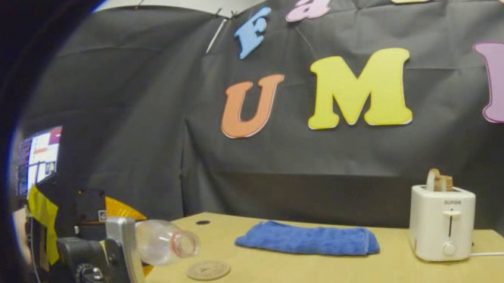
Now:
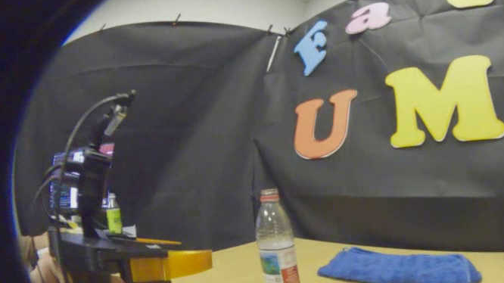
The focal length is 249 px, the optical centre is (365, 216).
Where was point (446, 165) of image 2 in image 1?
[355, 146]
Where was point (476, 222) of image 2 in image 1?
[380, 199]
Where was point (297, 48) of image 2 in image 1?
[237, 32]
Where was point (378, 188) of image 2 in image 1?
[293, 167]
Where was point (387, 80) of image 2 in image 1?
[312, 67]
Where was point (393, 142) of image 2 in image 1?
[310, 124]
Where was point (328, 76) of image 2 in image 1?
[260, 60]
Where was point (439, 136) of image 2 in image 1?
[351, 120]
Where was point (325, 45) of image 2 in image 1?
[264, 31]
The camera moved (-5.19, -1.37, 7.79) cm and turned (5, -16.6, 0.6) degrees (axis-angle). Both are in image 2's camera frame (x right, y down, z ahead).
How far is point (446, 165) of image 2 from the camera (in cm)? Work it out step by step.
In image 1: (355, 146)
Lens distortion: too large to triangulate
Depth by eye ≈ 73.2 cm
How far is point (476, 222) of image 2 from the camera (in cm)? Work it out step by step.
In image 1: (380, 199)
Lens distortion: too large to triangulate
Depth by eye ≈ 70.5 cm
